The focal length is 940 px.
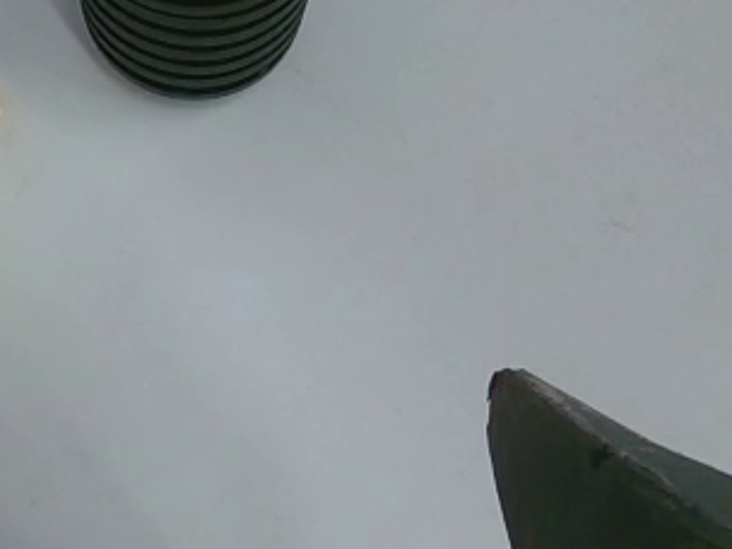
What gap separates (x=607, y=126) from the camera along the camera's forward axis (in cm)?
40.3

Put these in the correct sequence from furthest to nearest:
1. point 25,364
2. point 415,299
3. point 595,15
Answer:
1. point 595,15
2. point 415,299
3. point 25,364

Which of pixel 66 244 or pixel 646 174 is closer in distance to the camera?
pixel 66 244

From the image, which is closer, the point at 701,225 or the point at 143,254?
the point at 143,254

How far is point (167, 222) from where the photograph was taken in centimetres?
36.5

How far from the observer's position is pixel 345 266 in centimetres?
37.2

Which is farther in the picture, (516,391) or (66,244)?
(66,244)

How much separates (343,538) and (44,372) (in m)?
0.128

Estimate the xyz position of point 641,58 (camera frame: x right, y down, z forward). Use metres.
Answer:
(0.113, -0.089, 0.413)

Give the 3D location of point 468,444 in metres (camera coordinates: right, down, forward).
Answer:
(0.037, 0.064, 0.362)

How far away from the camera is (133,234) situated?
14.26 inches

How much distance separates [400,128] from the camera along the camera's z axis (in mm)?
389

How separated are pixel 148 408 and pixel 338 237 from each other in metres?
0.100

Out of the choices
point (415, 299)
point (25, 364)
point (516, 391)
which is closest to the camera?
point (516, 391)

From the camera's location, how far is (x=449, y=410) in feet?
1.194

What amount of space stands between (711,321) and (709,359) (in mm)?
15

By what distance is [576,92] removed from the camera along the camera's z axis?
1.328 feet

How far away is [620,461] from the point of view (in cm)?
10.9

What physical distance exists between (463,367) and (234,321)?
0.293 ft

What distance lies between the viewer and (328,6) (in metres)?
0.398

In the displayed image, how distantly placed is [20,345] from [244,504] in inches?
4.11

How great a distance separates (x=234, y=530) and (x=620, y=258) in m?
0.184

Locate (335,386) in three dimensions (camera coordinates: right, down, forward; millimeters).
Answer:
(-12, 43, 360)
